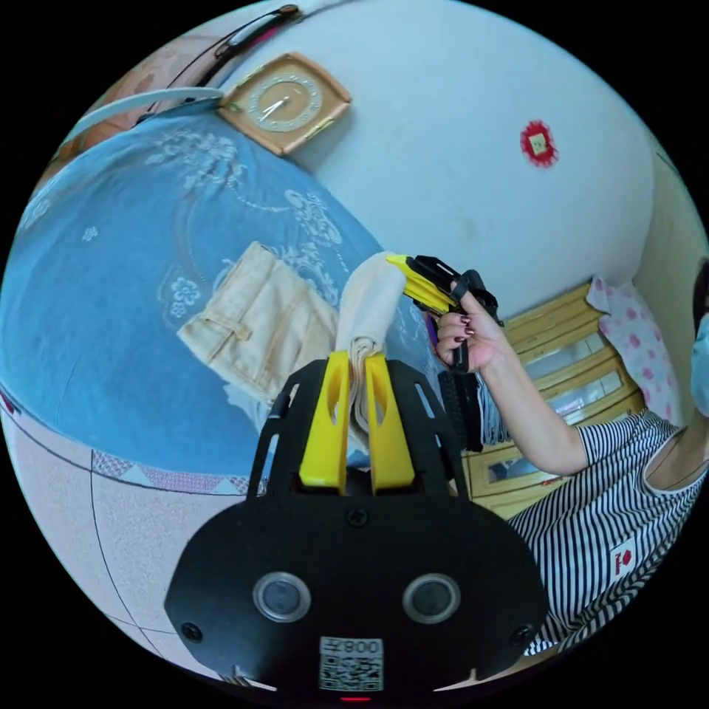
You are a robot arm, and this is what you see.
Input: What's the distance from my viewpoint to the spot at pixel 521,262? Roughly is fine. Tell me briefly.
Output: 59 inches.
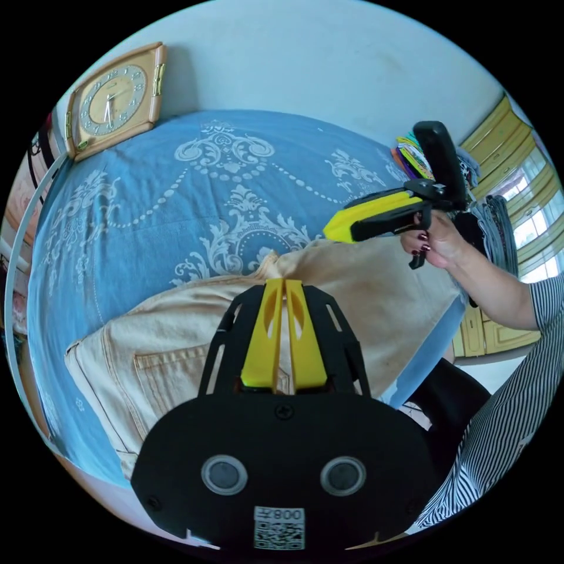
Input: What's the distance from my viewpoint to the spot at pixel 195,352? Roughly is fine. Tell me briefly.
Output: 9 inches.
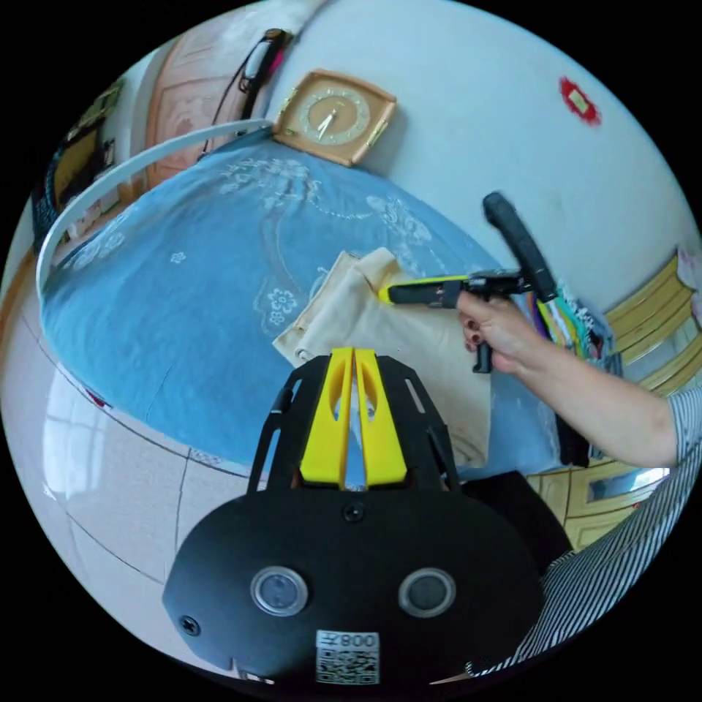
Input: What's the distance from my viewpoint to the spot at pixel 194,434? Roughly is fine. Tell me briefly.
Output: 9 inches.
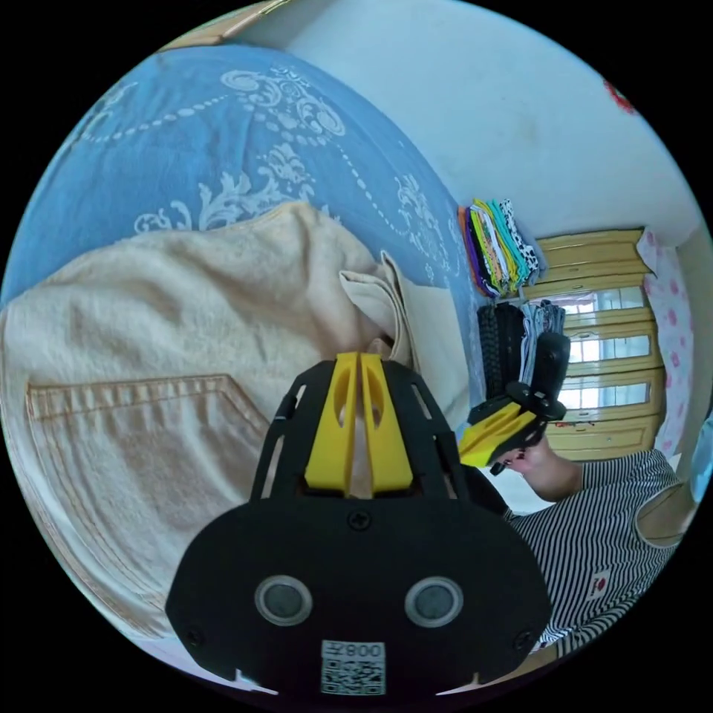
Input: What's the distance from my viewpoint to the spot at pixel 178,432? Roughly is fine. Tell me briefly.
Output: 5 inches.
